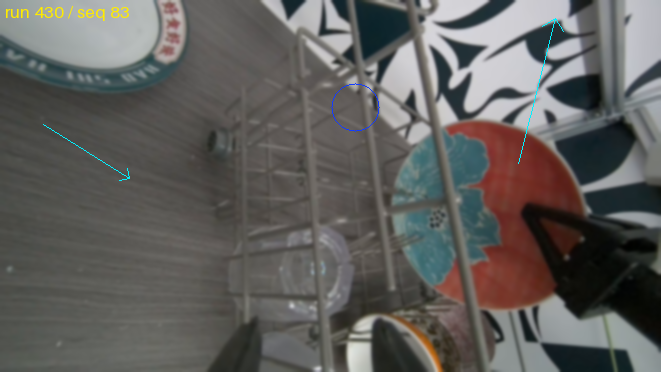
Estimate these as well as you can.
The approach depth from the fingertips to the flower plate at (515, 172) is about 0.229 meters.
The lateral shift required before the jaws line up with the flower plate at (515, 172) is 0.241 meters right.
